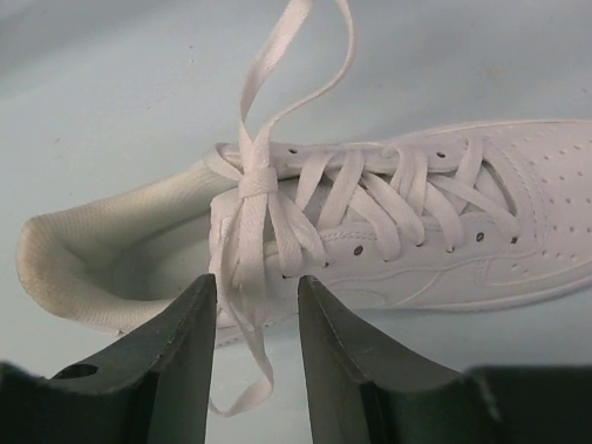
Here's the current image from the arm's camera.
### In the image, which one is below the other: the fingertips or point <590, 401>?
Point <590, 401>

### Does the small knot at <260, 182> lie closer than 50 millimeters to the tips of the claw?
Yes

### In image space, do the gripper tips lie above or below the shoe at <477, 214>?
Below

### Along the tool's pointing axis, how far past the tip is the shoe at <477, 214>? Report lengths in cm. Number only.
3.3

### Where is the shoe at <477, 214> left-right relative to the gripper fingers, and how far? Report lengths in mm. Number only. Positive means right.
+84

